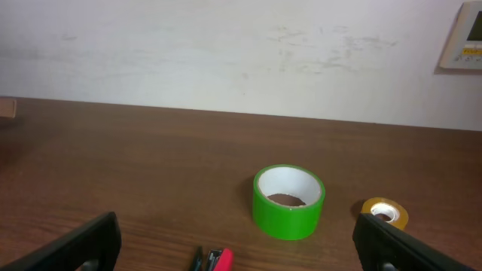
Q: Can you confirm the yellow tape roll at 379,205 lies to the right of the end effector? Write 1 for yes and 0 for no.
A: 1
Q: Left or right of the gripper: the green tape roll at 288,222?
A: right
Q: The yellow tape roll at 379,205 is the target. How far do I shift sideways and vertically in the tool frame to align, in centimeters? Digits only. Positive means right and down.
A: (18.7, 15.0)
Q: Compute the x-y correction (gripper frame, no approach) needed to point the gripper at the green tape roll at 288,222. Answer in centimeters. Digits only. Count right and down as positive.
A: (5.7, 13.7)
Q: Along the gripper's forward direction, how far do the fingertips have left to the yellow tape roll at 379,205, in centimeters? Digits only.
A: 18.5
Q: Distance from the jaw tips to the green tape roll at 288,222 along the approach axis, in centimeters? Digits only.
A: 14.2
